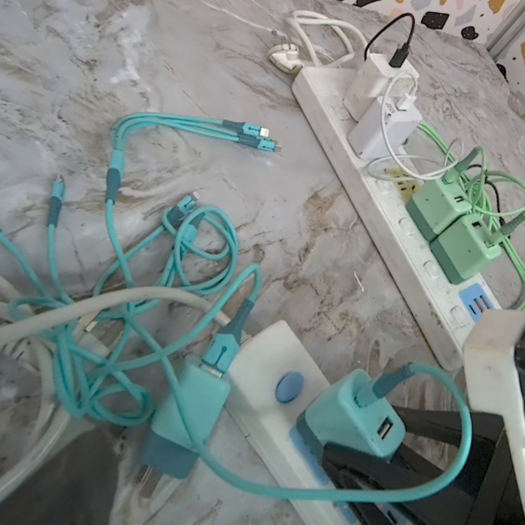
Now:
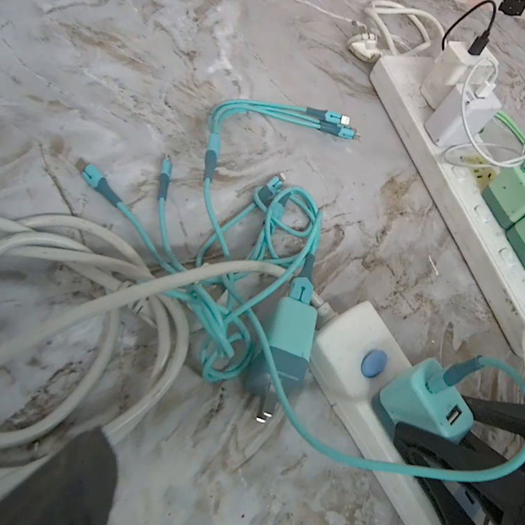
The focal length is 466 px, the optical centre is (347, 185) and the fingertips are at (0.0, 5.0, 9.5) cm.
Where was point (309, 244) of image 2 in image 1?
[226, 267]
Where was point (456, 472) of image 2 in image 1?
[389, 492]
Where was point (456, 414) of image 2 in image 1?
[387, 427]
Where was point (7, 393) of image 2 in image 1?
out of view
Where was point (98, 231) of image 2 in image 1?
out of view
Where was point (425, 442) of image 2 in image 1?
[355, 462]
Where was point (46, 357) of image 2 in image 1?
out of view
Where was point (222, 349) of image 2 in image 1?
[125, 390]
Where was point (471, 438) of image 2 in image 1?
[403, 451]
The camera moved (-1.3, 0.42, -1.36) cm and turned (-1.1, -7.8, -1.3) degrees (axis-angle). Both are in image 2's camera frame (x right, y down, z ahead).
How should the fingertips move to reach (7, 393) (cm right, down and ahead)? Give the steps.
Same point in image 1: out of view, so can't triangulate
Estimated depth ≈ 23.3 cm
Right of the camera ≈ -17.0 cm
Down from the camera ≈ 9.7 cm
From the fingertips = (right, down, depth) - fingertips = (-17.0, 9.7, 23.3) - (0.0, 5.0, 9.5) = (-17.0, 4.7, 13.8) cm
If I closed now, would that point be between the fingertips? no
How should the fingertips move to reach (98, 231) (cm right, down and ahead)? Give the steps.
Same point in image 1: out of view, so can't triangulate
Estimated depth ≈ 28.1 cm
Right of the camera ≈ -15.0 cm
Down from the camera ≈ 2.6 cm
From the fingertips = (right, down, depth) - fingertips = (-15.0, 2.6, 28.1) - (0.0, 5.0, 9.5) = (-15.0, -2.4, 18.6) cm
If I closed now, would that point be between the fingertips? no
